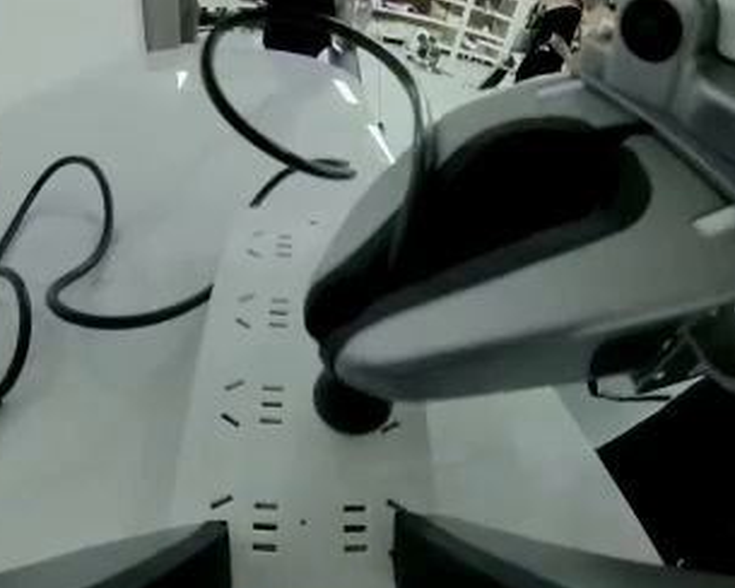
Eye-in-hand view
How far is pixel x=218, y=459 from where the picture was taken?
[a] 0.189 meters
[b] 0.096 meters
[b] 0.096 meters
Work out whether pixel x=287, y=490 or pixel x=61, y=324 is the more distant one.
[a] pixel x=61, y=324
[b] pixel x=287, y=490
[a] pixel x=61, y=324
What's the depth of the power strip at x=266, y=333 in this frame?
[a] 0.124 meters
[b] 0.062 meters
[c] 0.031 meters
[a] 0.124 meters
